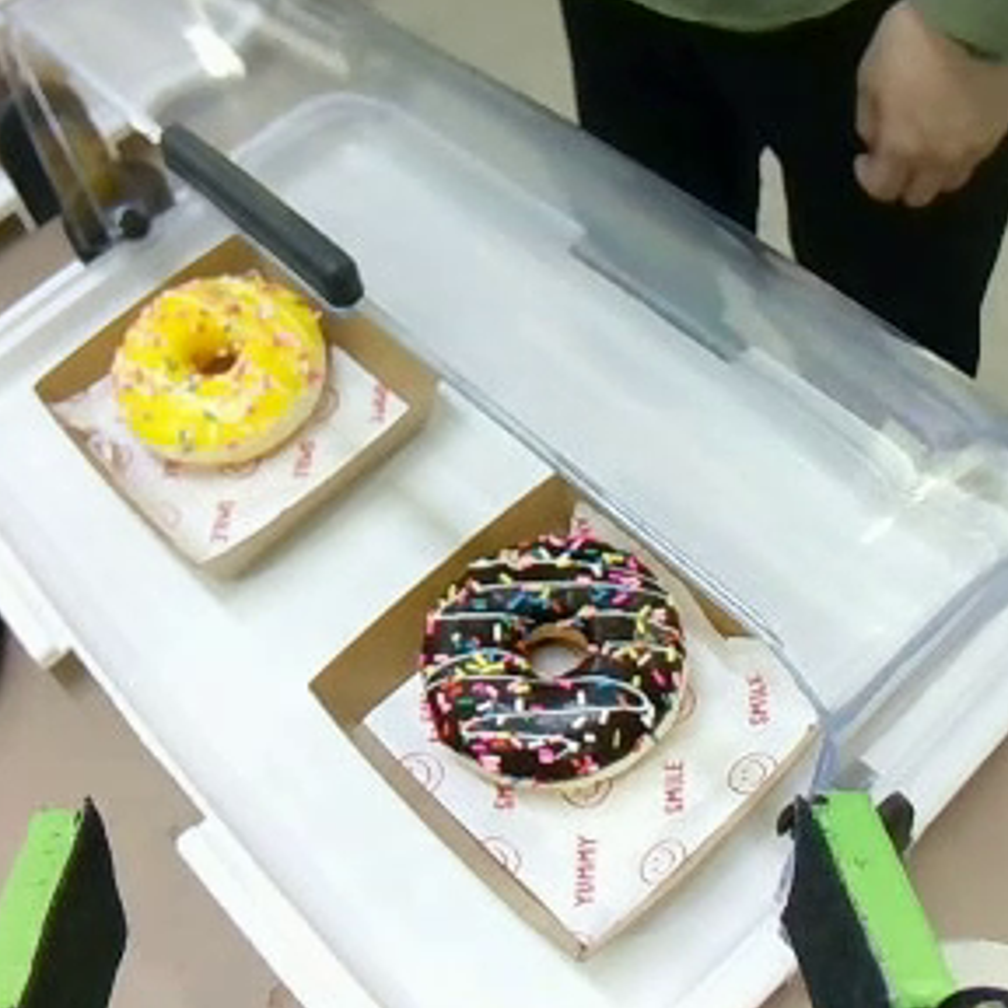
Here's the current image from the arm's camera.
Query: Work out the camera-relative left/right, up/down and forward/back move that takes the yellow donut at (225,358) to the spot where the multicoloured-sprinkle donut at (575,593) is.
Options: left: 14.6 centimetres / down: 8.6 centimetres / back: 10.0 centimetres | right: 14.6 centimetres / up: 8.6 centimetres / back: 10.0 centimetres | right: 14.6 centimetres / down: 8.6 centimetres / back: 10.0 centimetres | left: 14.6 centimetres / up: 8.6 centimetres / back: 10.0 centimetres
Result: right: 14.6 centimetres / down: 8.6 centimetres / back: 10.0 centimetres
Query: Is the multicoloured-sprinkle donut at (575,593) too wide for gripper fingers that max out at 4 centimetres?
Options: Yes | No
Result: Yes
